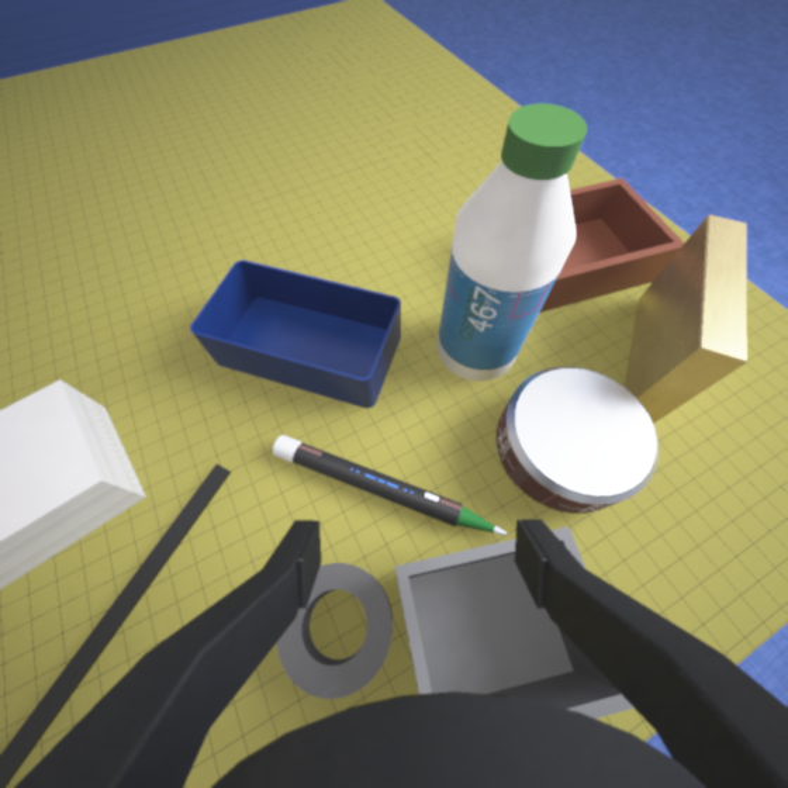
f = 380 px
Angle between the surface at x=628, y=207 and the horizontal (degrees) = 89
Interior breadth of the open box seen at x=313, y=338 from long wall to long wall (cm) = 6.4
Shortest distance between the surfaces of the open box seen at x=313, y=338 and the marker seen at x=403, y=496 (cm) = 3.7
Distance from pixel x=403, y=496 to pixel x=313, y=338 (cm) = 13.7
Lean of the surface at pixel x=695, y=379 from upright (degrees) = 0
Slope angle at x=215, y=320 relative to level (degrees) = 90
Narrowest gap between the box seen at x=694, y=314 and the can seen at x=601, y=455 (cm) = 0.8
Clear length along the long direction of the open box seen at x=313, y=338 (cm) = 12.1
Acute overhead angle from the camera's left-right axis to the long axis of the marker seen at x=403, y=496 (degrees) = 21
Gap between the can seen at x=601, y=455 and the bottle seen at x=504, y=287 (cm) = 2.0
